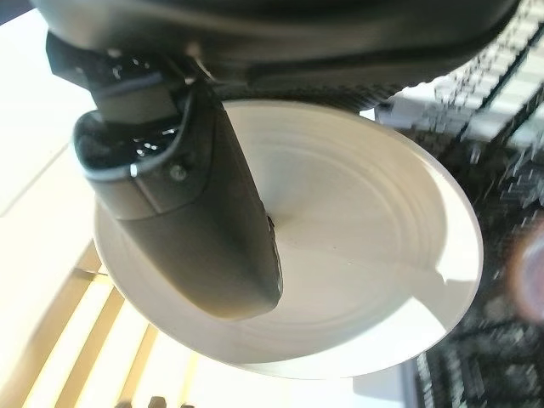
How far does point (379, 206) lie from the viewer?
127 millimetres

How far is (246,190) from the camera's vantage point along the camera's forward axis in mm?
65

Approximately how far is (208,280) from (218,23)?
5.9 centimetres

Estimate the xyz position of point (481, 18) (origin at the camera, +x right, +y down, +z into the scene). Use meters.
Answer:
(0.036, -0.034, 0.044)

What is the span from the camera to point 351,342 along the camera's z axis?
158mm

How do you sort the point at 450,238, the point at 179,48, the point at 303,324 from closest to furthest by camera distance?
the point at 179,48
the point at 450,238
the point at 303,324

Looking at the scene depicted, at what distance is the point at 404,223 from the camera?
0.423 ft

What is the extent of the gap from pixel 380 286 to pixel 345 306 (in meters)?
0.024

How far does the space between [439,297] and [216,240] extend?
134mm

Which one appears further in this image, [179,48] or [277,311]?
[277,311]

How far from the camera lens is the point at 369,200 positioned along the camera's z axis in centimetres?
12.7

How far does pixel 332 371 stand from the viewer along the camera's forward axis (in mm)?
159

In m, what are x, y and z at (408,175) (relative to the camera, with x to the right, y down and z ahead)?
(0.056, -0.015, 0.105)

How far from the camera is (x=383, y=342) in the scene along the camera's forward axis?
0.148 m

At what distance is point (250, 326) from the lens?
6.82 inches

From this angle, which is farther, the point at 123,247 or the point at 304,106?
the point at 123,247

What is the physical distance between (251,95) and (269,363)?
0.161m

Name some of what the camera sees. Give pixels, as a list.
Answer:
- plate (356, 246)
